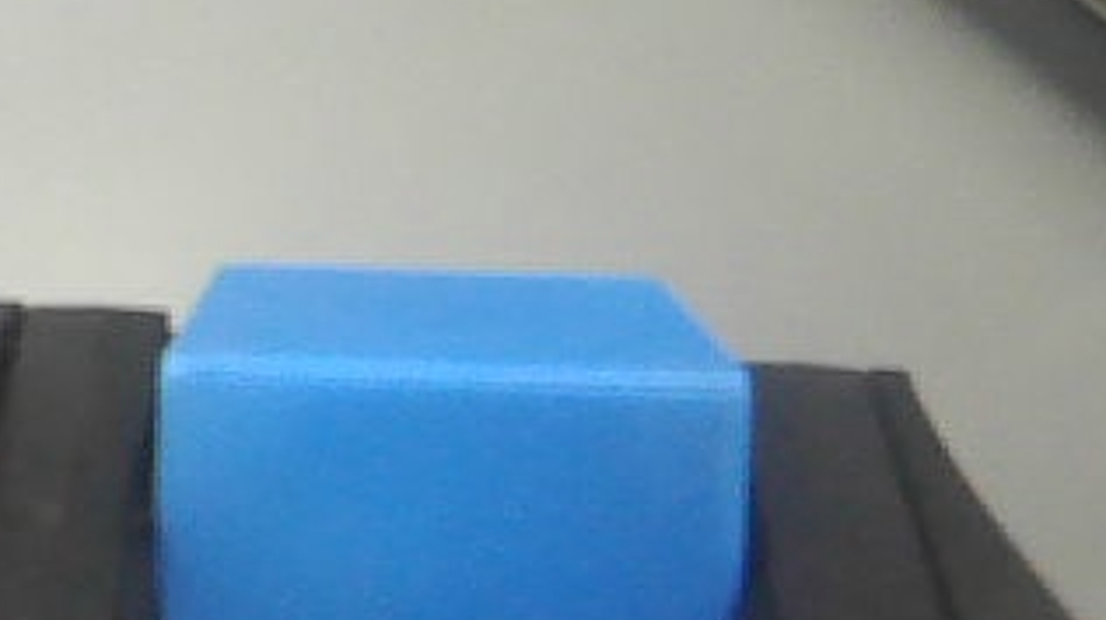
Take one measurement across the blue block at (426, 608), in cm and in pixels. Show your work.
Actual size ≈ 3.6 cm
Endpoints: (165, 603), (735, 614)
Apparent size = √((735 − 165)² + (614 − 603)²) = 570 px
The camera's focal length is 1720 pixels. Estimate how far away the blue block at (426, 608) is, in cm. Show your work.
Distance from the camera = focal length × actual size / apparent size = 1720 × 3.6 / 570 = 10.9 cm
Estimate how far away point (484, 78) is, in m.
1.456
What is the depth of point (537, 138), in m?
1.415
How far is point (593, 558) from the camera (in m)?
0.110
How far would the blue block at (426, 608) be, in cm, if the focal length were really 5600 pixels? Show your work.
Distance from the camera = focal length × actual size / apparent size = 5600 × 3.6 / 570 = 35.4 cm
